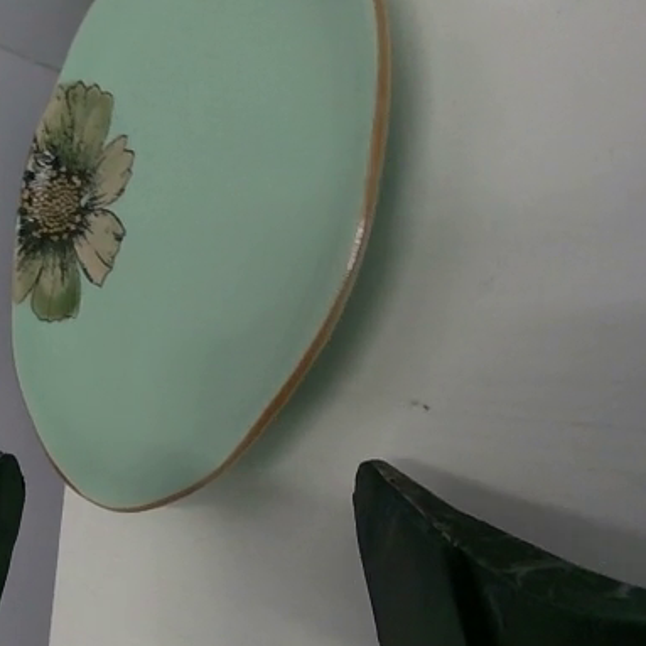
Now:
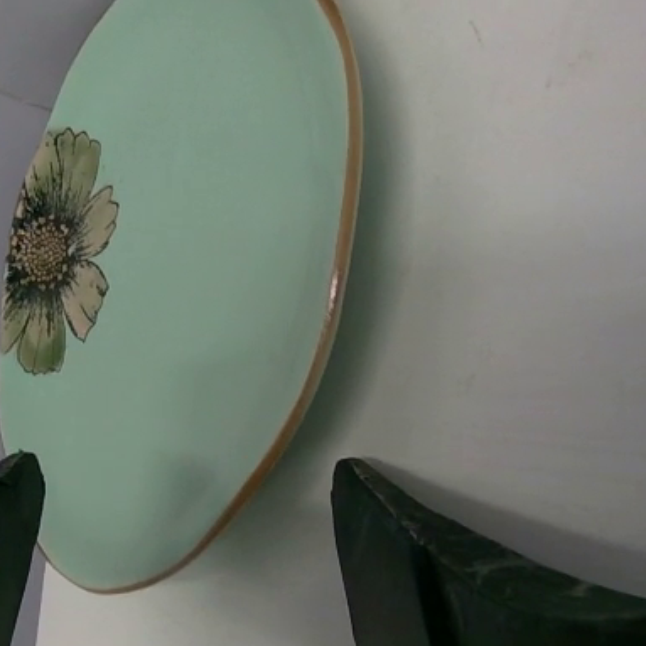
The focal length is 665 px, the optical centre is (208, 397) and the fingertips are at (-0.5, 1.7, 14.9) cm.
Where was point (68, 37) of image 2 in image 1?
out of view
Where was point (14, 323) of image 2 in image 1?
[27, 273]
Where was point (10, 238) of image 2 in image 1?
[22, 191]
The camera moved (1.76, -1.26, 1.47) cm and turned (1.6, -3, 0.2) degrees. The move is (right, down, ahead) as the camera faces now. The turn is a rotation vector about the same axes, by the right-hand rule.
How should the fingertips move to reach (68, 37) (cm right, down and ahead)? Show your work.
Match in image 1: out of view, so can't triangulate
Depth by eye: about 25.4 cm
Right of the camera: about -5.4 cm
Down from the camera: about -13.9 cm
From the fingertips = (right, down, depth) - fingertips = (-5.4, -13.9, 25.4) - (-0.5, 1.7, 14.9) = (-4.9, -15.6, 10.5) cm
Would the fingertips close on that exact spot? no
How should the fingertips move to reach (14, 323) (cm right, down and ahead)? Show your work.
Match in image 1: (27, 273)
Lens distortion: small
Corrected for the turn = (27, 273) rotated by (-1.6, 3, -0.2) degrees = (64, 294)
Shift in x = 64 - 14 = 50 px
Pixels from centre = 64 - 208 = -144 px
Depth = (focal length * move right - pixels from centre * move ahead) / shift = (665 * 1.76 - (-144) * 1.47) / 50 = (1170.4 - (-211.68)) / 50 = 1382.08 / 50 = 27.6 cm
Right of the camera = (x - centre x) * depth / focal length = (14 - 208) * 27.6 / 665 = -8.1 cm
Down from the camera = (y - centre y) * depth / focal length = (323 - 397) * 27.6 / 665 = -3.1 cm
From the fingertips = (right, down, depth) - fingertips = (-8.1, -3.1, 27.6) - (-0.5, 1.7, 14.9) = (-7.6, -4.8, 12.7) cm
Would the fingertips close on that exact spot? no
